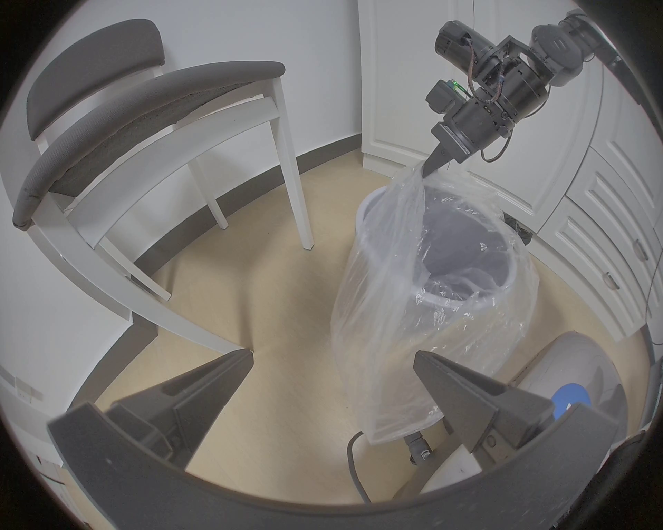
Input: how far apart the point at (313, 179) and the point at (356, 137)
Report lengths in cm. No need to be exact.
Output: The distance from the point at (313, 179) to the point at (356, 137) is 48 cm.
Input: how far away is the point at (372, 149) from the camera in this shot
Report lengths in cm. No need to be exact.
Output: Seen from the camera, the point at (372, 149) lies at a depth of 70 cm.
Input: Is the point at (271, 136) nearer the camera than the point at (350, 408), or is it the reverse?
Output: When the point at (271, 136) and the point at (350, 408) are compared by distance to the camera, the closer is the point at (350, 408).
Input: Find the depth of the point at (348, 227). Report lengths in cm. No need to be exact.
Output: The picture puts the point at (348, 227) at a depth of 57 cm.
Input: What is the distance between the camera and the point at (313, 179)? Report lengths in cm. No need to be exact.
Output: The point at (313, 179) is at a depth of 79 cm.
Input: Estimate the distance between the camera and the point at (356, 137). Report lengths in cm. No need to be exact.
Output: From where the picture was taken, the point at (356, 137) is about 94 cm away.
Input: Depth to the point at (296, 394), please. Report lengths in cm. No need to be exact.
Output: The point at (296, 394) appears at a camera distance of 30 cm.
